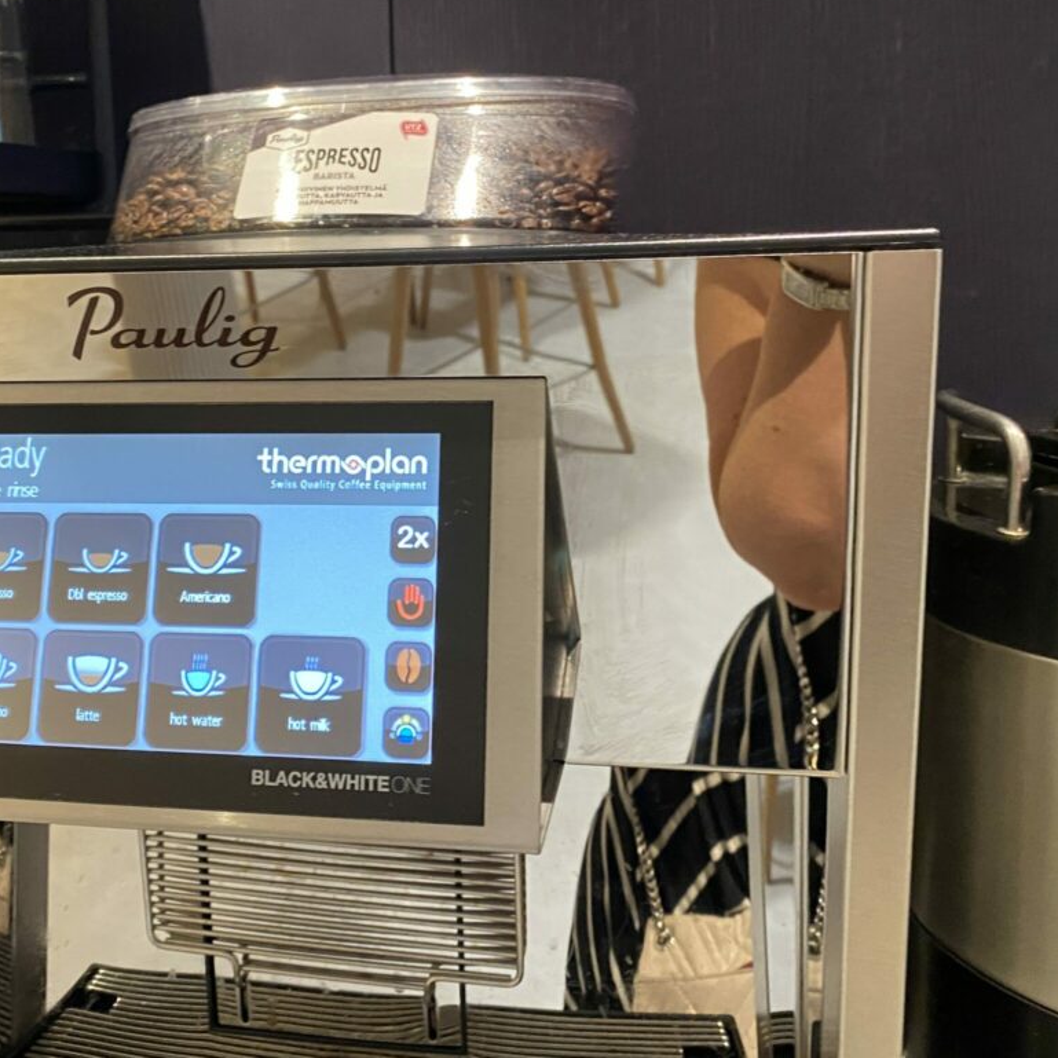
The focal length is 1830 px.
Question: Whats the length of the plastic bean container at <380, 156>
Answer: 7.9 in.

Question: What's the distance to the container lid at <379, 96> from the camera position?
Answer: 28.3 in.

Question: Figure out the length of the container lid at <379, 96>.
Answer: 7.6 in.

